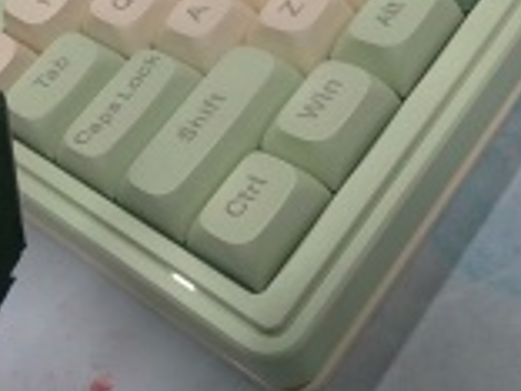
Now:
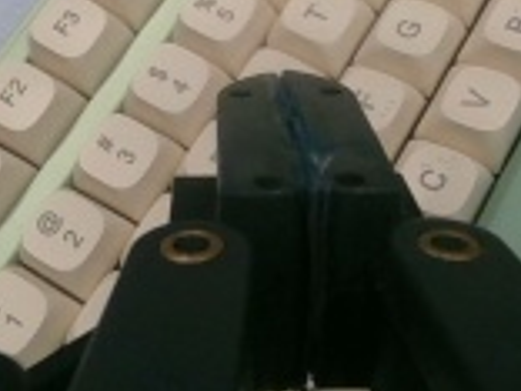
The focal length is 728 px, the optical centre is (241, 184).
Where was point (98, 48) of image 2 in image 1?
out of view
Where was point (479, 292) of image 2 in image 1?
on the gripper
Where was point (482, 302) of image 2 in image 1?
on the gripper
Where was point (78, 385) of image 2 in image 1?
on the gripper
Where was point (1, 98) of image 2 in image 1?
out of view
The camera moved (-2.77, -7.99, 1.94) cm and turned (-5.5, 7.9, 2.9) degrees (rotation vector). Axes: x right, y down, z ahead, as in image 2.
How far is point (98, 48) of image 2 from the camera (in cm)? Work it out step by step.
Match in image 1: out of view, so can't triangulate
Depth by eye ≈ 15.6 cm
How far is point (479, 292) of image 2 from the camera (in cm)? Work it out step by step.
Match in image 1: it moves with the camera, so can't triangulate
Depth by eye ≈ 7.1 cm
